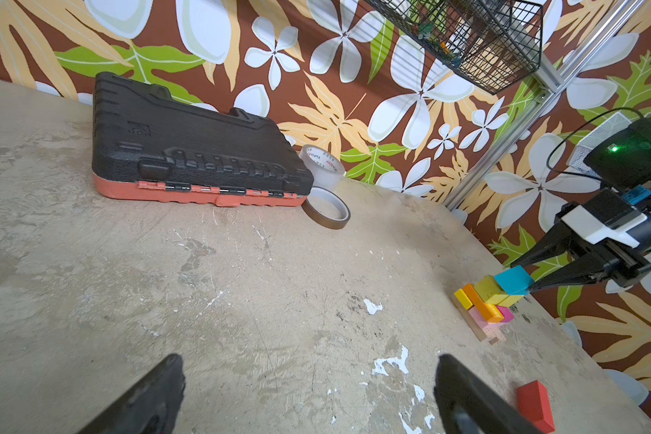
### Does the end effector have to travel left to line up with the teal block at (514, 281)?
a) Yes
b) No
b

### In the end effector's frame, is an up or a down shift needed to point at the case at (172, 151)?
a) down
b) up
b

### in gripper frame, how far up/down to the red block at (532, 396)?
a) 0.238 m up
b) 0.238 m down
b

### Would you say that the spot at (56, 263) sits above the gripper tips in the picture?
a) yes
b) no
a

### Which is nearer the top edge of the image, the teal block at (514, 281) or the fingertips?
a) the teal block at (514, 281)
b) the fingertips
a

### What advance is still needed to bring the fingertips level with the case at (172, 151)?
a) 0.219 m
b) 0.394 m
a

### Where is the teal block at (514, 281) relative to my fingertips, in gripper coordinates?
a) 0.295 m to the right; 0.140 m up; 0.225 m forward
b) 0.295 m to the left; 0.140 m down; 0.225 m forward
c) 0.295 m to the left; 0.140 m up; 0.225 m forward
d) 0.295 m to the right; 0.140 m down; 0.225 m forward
d

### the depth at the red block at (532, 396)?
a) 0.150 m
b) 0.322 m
b

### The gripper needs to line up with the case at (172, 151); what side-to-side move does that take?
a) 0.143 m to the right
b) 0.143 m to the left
b

